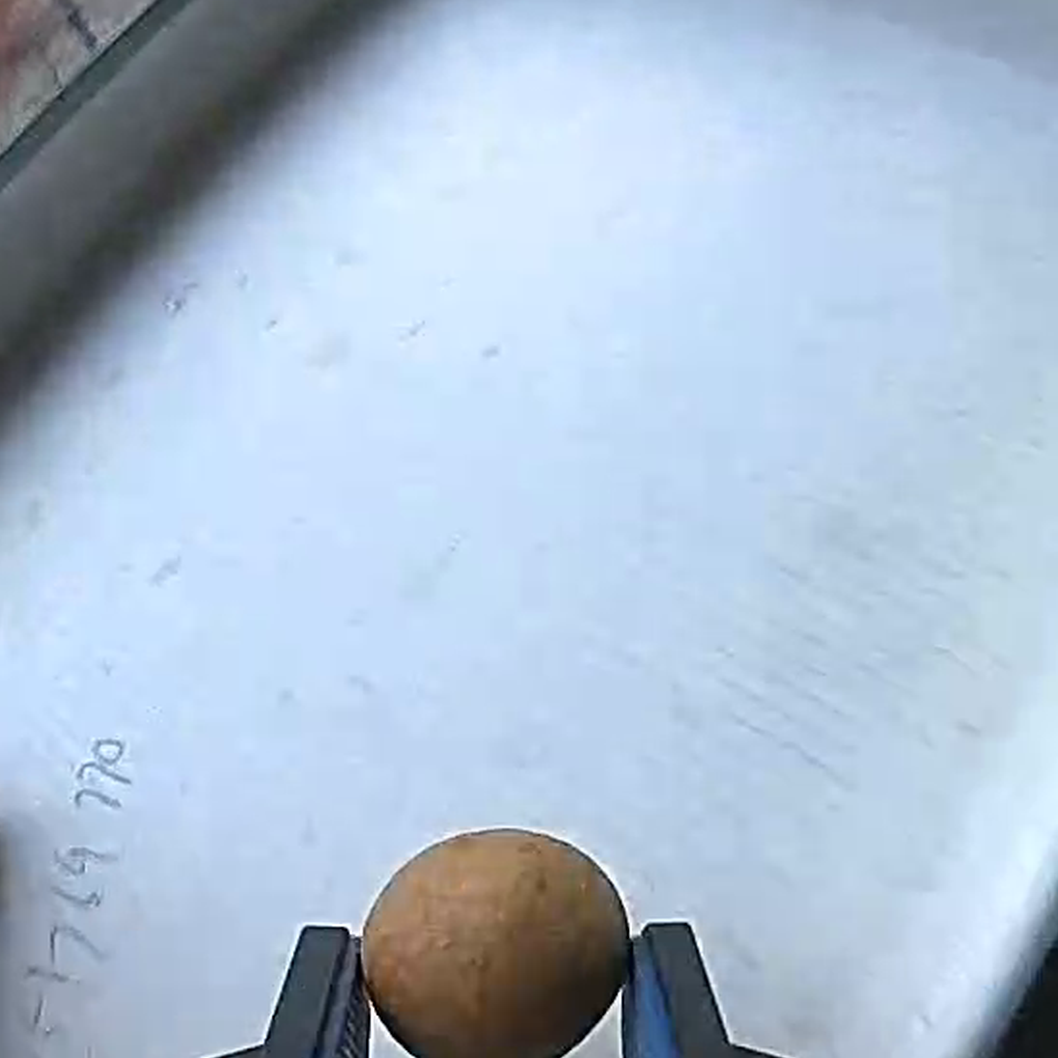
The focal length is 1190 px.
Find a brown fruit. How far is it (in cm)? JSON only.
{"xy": [501, 929], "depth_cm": 11.1}
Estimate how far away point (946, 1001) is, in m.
0.14
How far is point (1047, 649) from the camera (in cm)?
15.3
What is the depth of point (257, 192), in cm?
22.0
